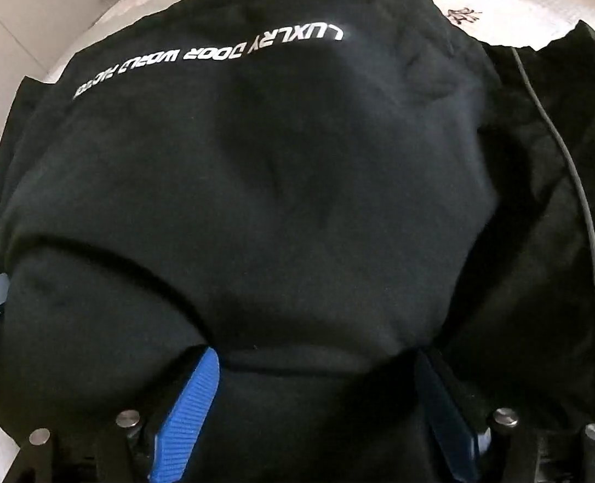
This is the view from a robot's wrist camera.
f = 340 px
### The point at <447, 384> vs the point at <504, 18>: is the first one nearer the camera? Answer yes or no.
Yes

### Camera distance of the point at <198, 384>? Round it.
9 cm

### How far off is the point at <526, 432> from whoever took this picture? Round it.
5 cm

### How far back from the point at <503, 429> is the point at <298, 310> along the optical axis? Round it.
5 cm

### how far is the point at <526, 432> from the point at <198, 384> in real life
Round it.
9 cm

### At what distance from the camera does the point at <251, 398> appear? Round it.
11 cm

